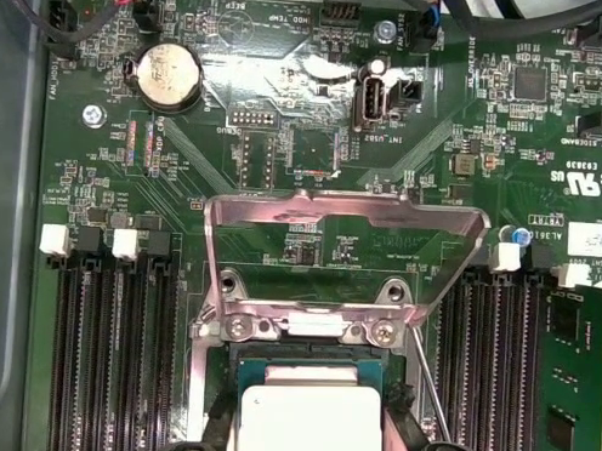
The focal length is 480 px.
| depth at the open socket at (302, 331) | 15.2 centimeters. |
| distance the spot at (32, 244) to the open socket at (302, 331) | 9.1 centimeters. |
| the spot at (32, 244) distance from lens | 15.0 centimeters. |
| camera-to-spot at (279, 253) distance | 15.9 centimeters. |
